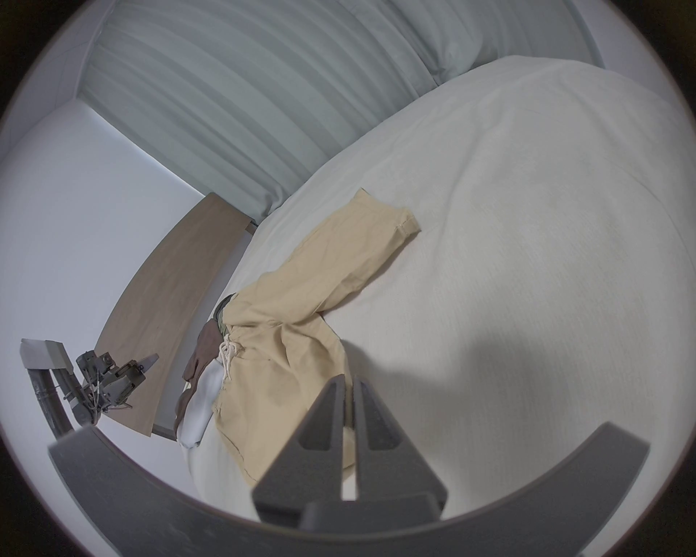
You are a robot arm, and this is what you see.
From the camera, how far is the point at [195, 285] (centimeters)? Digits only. 89.2
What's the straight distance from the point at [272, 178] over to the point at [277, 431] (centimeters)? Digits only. 135.4
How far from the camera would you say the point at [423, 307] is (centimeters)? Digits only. 14.8
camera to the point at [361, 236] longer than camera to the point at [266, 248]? nope
